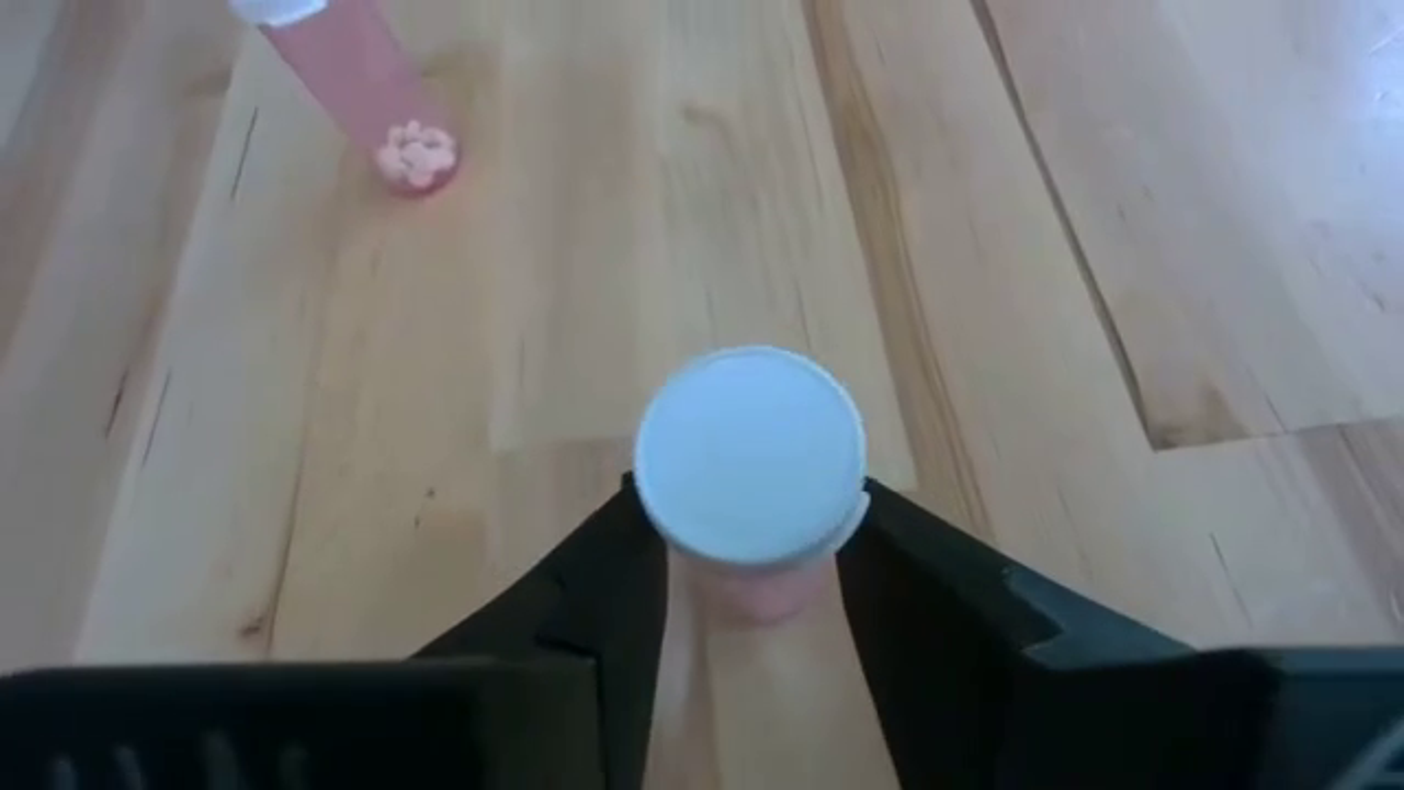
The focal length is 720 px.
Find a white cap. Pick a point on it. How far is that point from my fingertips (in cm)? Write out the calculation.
Where the fingertips would meet: at (766, 509), depth ≈ 10.9 cm
White cap: at (749, 448), depth ≈ 8.2 cm
Forward = object depth − fingertip depth = 8.2 − 10.9 = -2.7 cm
Right of the fingertips ≈ -0.5 cm
Down from the fingertips ≈ -1.2 cm
Distance = √(forward² + right² + down²) = √((-2.7)² + (-0.5)² + (-1.2)²) = 3.0 cm
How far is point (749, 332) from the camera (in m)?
0.155
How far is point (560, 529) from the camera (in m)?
0.143
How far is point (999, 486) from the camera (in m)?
0.133
